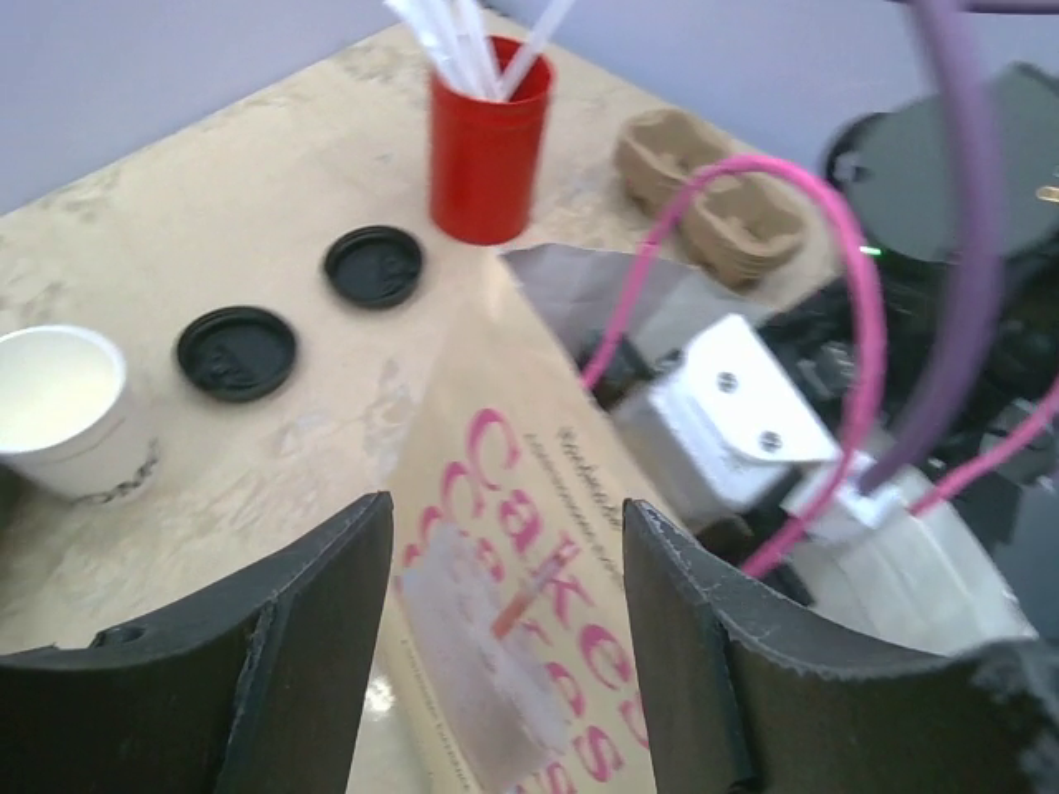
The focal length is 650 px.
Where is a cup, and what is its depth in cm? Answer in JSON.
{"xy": [75, 430], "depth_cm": 35.9}
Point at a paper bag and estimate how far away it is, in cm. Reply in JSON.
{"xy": [513, 459], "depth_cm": 23.2}
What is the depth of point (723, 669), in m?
0.070
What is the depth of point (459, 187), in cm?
58.6
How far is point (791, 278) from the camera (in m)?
0.674
